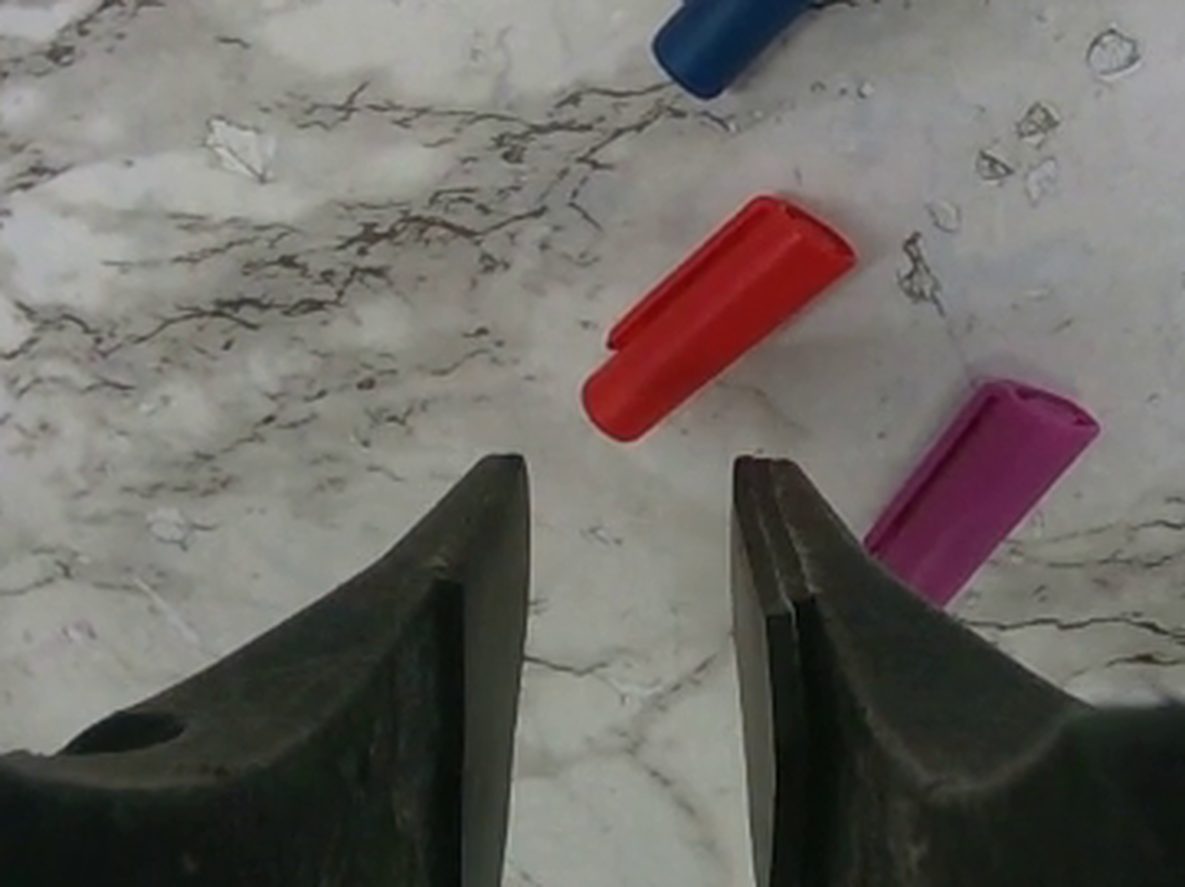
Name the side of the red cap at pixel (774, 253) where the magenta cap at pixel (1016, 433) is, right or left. Right.
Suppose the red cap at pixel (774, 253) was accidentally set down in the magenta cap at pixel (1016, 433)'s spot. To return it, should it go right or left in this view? Left.
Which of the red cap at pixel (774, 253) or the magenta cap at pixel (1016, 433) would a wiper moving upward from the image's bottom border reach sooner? The magenta cap.
